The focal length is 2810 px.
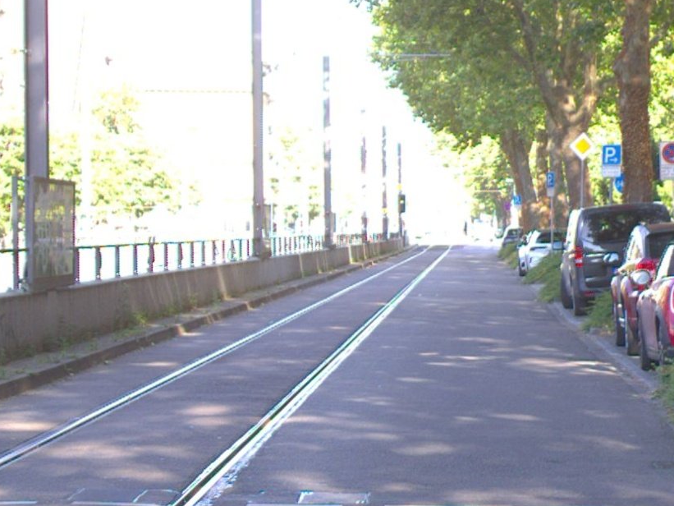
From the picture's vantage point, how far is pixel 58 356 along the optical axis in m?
29.3

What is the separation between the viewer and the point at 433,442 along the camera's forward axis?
19.2 m

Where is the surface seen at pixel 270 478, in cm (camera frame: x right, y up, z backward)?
(-38, -127, -1597)

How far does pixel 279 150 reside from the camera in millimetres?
62769

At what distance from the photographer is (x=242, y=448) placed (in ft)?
60.6

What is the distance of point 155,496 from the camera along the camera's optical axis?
1479 cm

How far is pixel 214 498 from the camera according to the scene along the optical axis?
14.7 metres

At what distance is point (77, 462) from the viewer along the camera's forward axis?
664 inches

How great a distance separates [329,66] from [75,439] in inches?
1723

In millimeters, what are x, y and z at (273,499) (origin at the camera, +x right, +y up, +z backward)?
(-332, -1285, -14820)

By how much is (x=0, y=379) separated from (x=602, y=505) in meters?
10.6

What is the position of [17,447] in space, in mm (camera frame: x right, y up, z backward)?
(-2092, -1264, -18554)

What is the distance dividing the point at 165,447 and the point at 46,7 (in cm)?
1320

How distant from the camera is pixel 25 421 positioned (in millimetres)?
21180

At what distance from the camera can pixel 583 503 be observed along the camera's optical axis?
48.5 ft
